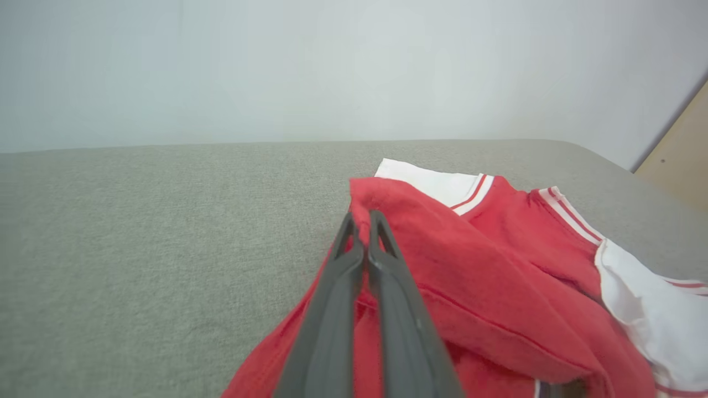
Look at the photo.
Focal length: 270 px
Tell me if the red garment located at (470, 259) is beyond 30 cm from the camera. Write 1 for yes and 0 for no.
0
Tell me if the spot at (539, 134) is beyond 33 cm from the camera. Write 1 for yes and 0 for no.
1
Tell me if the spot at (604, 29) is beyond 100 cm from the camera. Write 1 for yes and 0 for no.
0
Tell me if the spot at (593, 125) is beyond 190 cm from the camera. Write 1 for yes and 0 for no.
0
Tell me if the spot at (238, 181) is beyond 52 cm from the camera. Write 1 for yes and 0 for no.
0
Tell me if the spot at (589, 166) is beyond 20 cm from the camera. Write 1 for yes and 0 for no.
1
